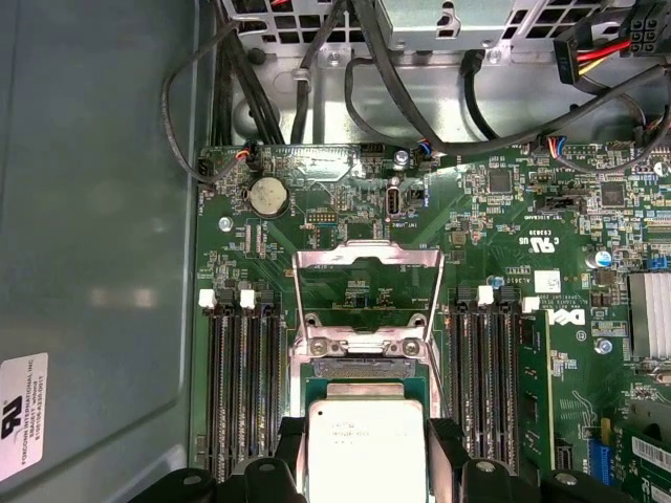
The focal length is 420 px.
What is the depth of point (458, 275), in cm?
21.6
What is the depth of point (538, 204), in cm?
21.7
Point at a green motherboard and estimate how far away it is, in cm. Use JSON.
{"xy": [346, 210], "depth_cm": 22.2}
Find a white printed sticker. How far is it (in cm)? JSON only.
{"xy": [21, 414], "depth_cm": 10.9}
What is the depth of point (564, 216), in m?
0.216
